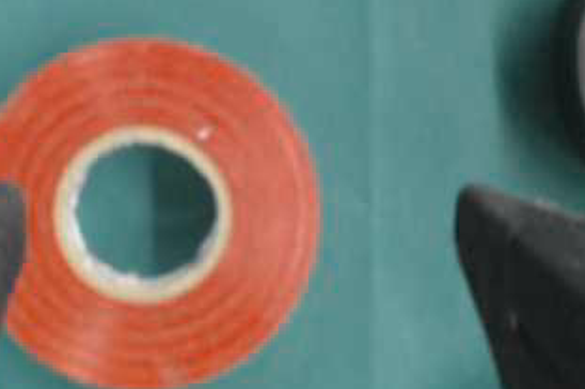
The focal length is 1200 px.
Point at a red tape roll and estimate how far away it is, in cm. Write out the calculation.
Location: (117, 331)
Edges: (102, 44), (199, 380)
Span in the image = sqrt((199 - 102)^2 + (380 - 44)^2) = 350 px
True span: about 7.4 cm
Depth = focal length * true span / span in the image = 1200 * 7.4 / 350 = 25.4 cm
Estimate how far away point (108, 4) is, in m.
0.271
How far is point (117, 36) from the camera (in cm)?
27.1
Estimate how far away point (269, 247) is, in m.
0.253
